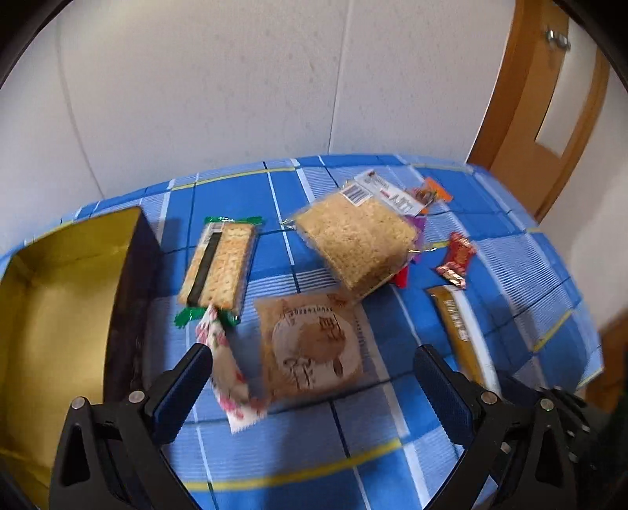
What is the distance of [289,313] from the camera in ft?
0.517

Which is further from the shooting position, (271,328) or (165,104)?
(165,104)

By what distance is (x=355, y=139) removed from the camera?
0.357 metres

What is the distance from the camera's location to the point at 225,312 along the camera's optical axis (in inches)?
6.41

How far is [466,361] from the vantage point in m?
0.153

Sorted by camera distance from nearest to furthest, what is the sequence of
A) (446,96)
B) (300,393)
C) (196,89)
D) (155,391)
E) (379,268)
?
(155,391) < (300,393) < (379,268) < (196,89) < (446,96)

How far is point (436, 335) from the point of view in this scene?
17.5 cm

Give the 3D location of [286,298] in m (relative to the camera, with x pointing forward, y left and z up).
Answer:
(0.169, 0.018, -0.017)

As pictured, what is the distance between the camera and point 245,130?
0.292 m

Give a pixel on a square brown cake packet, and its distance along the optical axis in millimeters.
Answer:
(314, 345), 144 millimeters

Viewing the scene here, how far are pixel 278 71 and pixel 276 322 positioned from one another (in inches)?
12.20

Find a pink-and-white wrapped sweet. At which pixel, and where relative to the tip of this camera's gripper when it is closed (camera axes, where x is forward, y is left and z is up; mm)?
[226,369], offset (3, 53, -24)

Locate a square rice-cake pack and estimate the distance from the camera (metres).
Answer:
(357,243), 0.185 metres

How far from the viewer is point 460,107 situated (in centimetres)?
32.6

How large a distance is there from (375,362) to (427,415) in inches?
2.27

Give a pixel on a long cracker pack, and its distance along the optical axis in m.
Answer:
(218, 263), 0.181 m

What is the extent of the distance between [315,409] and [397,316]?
9.6 centimetres

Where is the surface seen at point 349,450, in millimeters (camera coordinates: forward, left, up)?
(123, -24, -113)

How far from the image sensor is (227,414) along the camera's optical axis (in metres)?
0.128

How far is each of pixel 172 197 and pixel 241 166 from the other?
0.103m

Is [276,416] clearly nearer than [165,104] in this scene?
Yes
